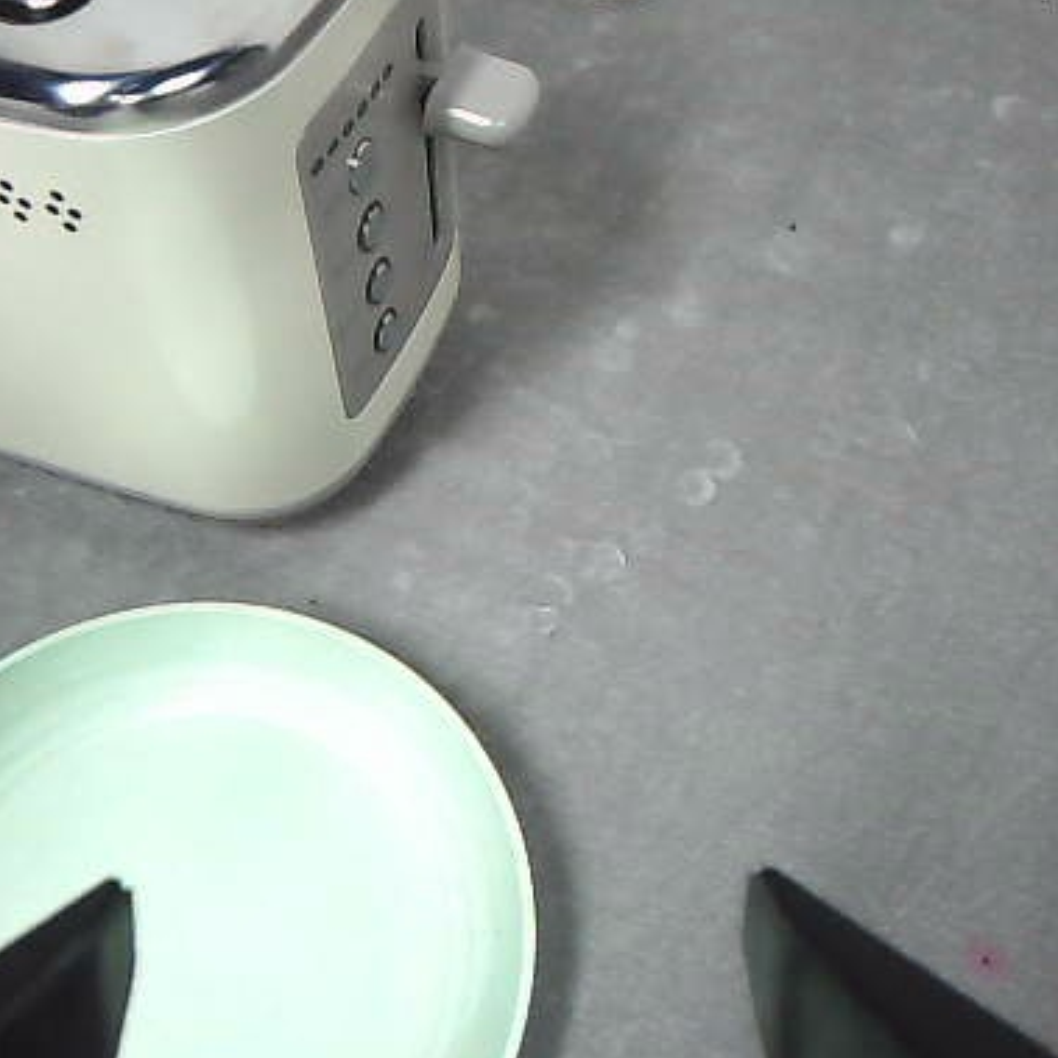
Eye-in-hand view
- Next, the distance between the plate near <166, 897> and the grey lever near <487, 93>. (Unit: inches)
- Just about 9.6 in.
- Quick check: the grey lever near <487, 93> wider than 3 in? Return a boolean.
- false
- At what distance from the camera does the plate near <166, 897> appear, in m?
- Around 0.366 m.
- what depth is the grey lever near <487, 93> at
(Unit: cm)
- About 34.7 cm.
